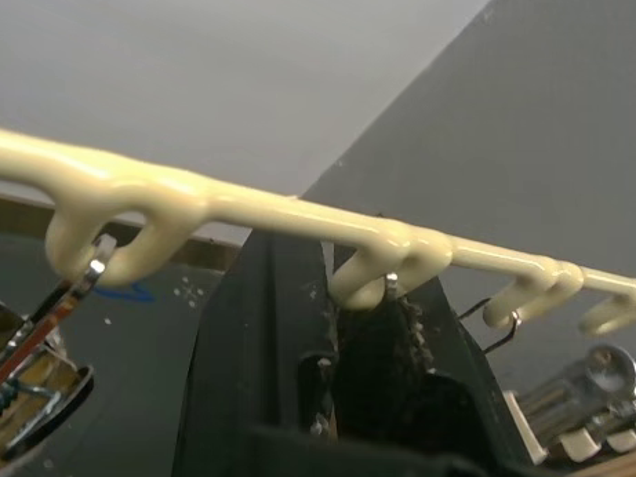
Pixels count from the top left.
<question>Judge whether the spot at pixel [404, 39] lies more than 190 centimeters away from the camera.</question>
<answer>no</answer>
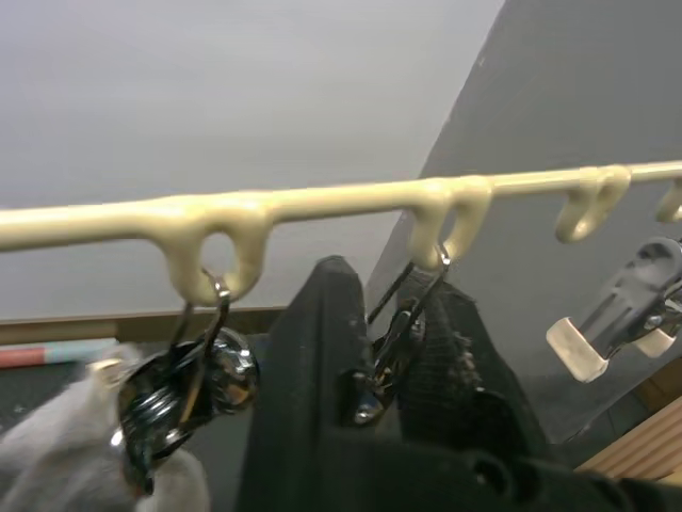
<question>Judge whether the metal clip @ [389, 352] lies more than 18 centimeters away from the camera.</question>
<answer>no</answer>
